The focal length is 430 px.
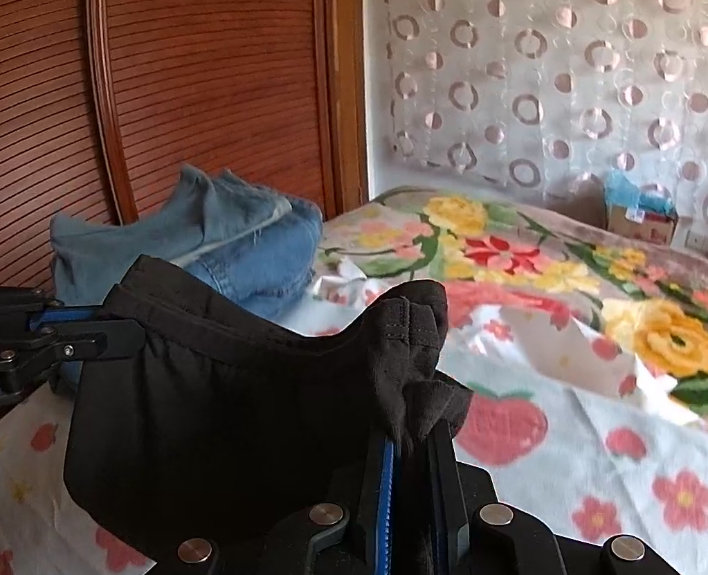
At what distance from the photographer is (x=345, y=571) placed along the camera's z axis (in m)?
0.066

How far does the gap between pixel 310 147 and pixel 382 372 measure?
1169mm

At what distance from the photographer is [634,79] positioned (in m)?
1.370

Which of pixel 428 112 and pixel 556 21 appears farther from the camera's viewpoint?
pixel 428 112

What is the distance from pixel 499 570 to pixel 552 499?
0.738 feet

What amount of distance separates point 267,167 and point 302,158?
0.443 feet

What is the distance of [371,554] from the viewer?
0.068 m

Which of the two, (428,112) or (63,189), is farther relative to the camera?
(428,112)

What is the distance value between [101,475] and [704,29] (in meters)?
2.054

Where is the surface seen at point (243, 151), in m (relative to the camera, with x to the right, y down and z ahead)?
(-0.271, -0.333, 1.015)

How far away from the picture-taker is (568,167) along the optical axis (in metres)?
1.705

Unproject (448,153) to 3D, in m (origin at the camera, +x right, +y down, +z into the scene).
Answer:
(0.438, -0.649, 2.003)

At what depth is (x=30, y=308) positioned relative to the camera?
0.164m

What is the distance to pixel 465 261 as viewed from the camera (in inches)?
39.81

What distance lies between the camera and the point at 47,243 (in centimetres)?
65.3

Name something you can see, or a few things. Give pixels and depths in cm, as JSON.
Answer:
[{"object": "bunched pants", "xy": [246, 406], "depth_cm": 16.3}, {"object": "wooden wardrobe", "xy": [135, 60], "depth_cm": 69.3}]

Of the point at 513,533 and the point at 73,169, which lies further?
the point at 73,169

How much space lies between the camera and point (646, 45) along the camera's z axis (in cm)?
127.1
